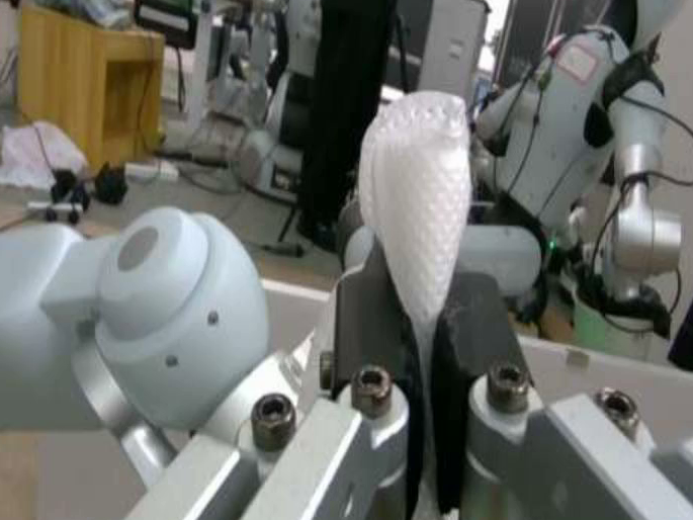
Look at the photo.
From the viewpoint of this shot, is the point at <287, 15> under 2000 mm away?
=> No.
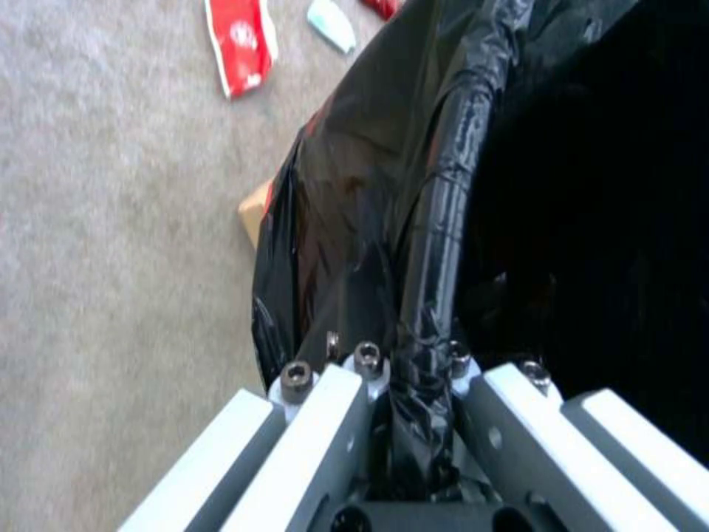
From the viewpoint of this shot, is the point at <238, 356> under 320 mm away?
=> No.
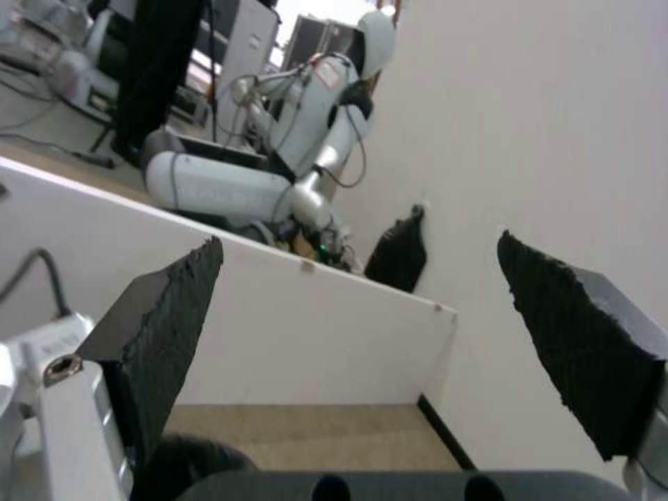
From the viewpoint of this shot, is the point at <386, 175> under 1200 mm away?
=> No.
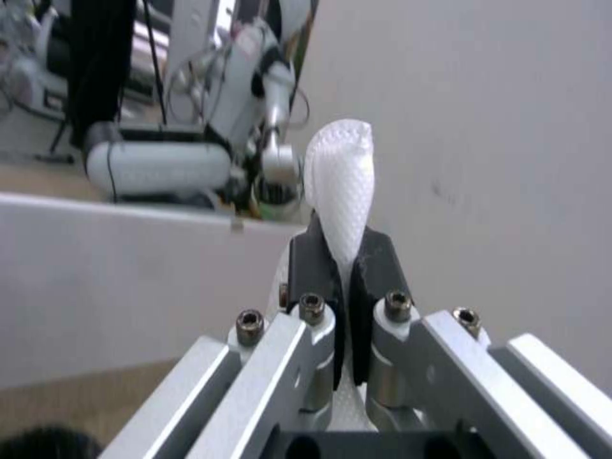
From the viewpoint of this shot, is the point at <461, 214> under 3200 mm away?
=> Yes.
